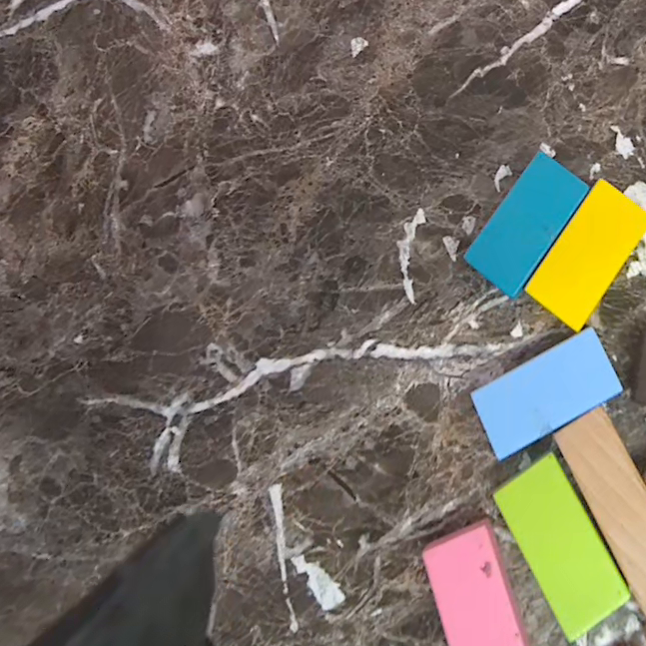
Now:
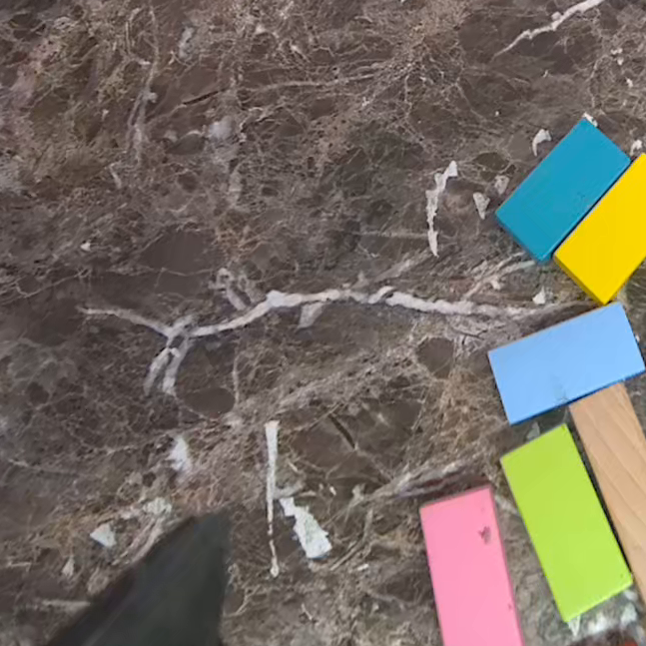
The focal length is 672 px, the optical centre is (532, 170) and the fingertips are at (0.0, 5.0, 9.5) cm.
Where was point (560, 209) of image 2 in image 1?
[527, 242]
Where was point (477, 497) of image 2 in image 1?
[476, 533]
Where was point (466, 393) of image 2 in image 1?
[456, 433]
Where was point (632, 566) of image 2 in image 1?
[629, 580]
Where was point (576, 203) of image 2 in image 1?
[542, 234]
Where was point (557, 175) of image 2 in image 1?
[521, 209]
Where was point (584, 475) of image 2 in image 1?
[575, 499]
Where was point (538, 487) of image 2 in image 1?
[532, 516]
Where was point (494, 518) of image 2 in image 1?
[494, 551]
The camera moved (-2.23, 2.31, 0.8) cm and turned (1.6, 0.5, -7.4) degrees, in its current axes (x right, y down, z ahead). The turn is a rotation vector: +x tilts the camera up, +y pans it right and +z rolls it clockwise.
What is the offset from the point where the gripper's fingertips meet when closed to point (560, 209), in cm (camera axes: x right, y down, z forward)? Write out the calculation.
Same point in image 1: (527, 242)
Lens distortion: small
Without the rotation = (527, 242) rotated by (-1.6, -0.5, 7.4) degrees = (511, 259)
Shift in y = 259 - 209 = 50 px
Pixels from centre = 259 - 170 = 89 px
Depth = (focal length × move down - pixels from centre × move ahead) / shift = (672 × 2.31 - 89 × 0.8) / 50 = (1552.32 - 71.2) / 50 = 1481.12 / 50 = 29.6 cm
Right of the camera = (x - centre x) × depth / focal length = (560 - 532) × 29.6 / 672 = 1.2 cm
Down from the camera = (y - centre y) × depth / focal length = (209 - 170) × 29.6 / 672 = 1.7 cm
Offset = (right, down, depth) - fingertips = (1.2, 1.7, 29.6) - (0.0, 5.0, 9.5) = (1.2, -3.3, 20.1) cm
Between the fingers? no
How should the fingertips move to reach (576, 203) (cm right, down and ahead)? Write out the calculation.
Same point in image 1: (542, 234)
Lens distortion: small
Without the rotation = (542, 234) rotated by (-1.6, -0.5, 7.4) degrees = (527, 253)
Shift in y = 253 - 203 = 50 px
Pixels from centre = 253 - 170 = 83 px
Depth = (focal length × move down - pixels from centre × move ahead) / shift = (672 × 2.31 - 83 × 0.8) / 50 = (1552.32 - 66.4) / 50 = 1485.92 / 50 = 29.7 cm
Right of the camera = (x - centre x) × depth / focal length = (576 - 532) × 29.7 / 672 = 1.9 cm
Down from the camera = (y - centre y) × depth / focal length = (203 - 170) × 29.7 / 672 = 1.5 cm
Offset = (right, down, depth) - fingertips = (1.9, 1.5, 29.7) - (0.0, 5.0, 9.5) = (1.9, -3.5, 20.2) cm
Between the fingers? no
